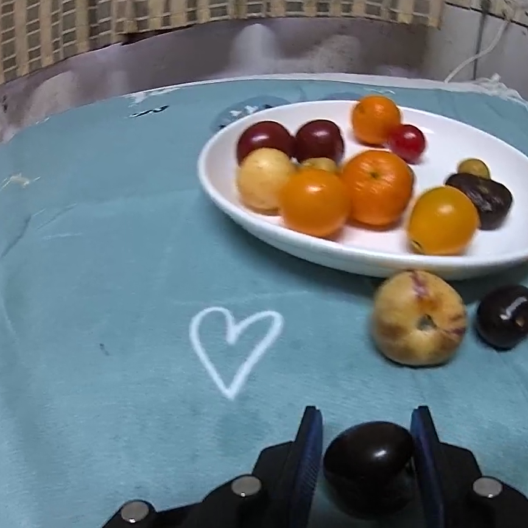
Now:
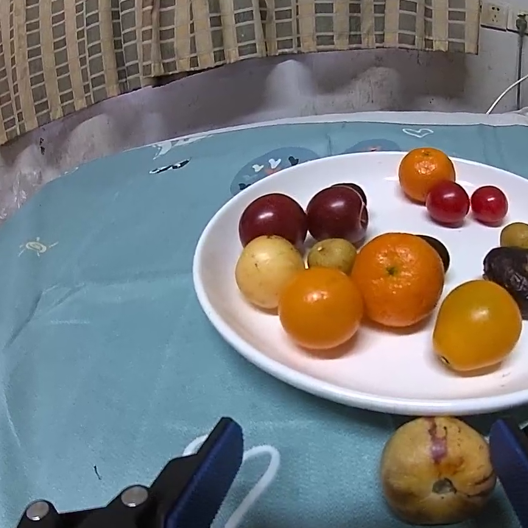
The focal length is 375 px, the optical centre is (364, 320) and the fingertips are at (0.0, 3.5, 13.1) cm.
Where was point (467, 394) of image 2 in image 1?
[437, 262]
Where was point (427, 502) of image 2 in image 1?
[413, 337]
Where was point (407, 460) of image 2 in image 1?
[395, 297]
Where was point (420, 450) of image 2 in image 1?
[406, 290]
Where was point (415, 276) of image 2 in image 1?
[393, 180]
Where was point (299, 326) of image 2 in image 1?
[298, 214]
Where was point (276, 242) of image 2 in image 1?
[274, 152]
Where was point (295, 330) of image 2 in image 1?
[293, 219]
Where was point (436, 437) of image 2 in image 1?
[418, 281]
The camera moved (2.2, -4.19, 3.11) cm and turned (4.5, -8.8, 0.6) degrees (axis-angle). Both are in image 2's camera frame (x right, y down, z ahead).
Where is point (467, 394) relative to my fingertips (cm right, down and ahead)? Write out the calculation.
Match in image 1: (437, 262)
Lens distortion: small
With the camera's turn undone = (437, 262) rotated by (-4.5, 8.8, -0.6) degrees = (498, 289)
Parallax in y = 289 − 394 = -105 px
Pixels from centre = 289 − 320 = -31 px
Depth = (focal length × move down − pixels from centre × move ahead) ÷ parallax = (375 × (-4.19) − (-31) × 3.11) ÷ (-105) = (-1571.25 − (-96.41)) ÷ (-105) = -1474.84 ÷ (-105) = 14.0 cm
Right of the camera ≈ 4.0 cm
Down from the camera ≈ 2.9 cm
From the fingertips = (right, down, depth) − fingertips = (4.0, 2.9, 14.0) − (0.0, 3.5, 13.1) = (4.0, -0.6, 0.9) cm
Between the fingers? maybe
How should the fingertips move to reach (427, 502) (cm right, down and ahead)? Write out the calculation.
Match in image 1: (413, 337)
Lens distortion: too large to triangulate
Estimated depth ≈ 11.1 cm
Right of the camera ≈ 2.1 cm
Down from the camera ≈ 5.9 cm
From the fingertips = (right, down, depth) − fingertips = (2.1, 5.9, 11.1) − (0.0, 3.5, 13.1) = (2.1, 2.4, -2.0) cm
Between the fingers? no
